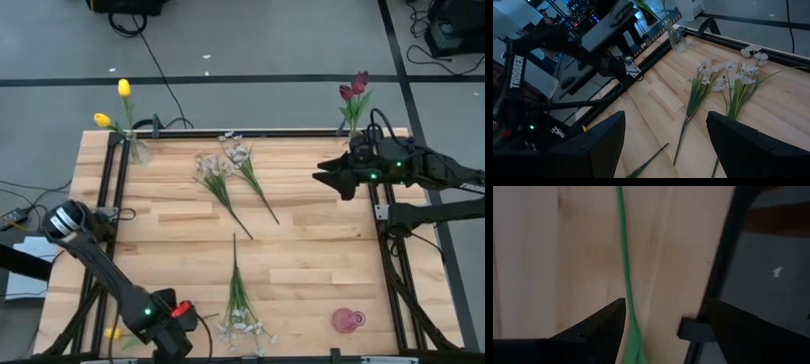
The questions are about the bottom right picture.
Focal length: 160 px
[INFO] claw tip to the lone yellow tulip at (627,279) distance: 6cm
